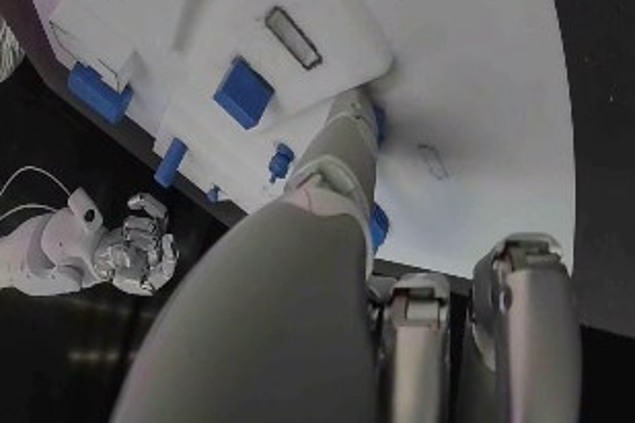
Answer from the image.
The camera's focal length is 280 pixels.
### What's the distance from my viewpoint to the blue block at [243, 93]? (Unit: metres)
0.120 m, roughly.

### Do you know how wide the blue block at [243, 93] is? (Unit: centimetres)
Something like 2.2 cm.

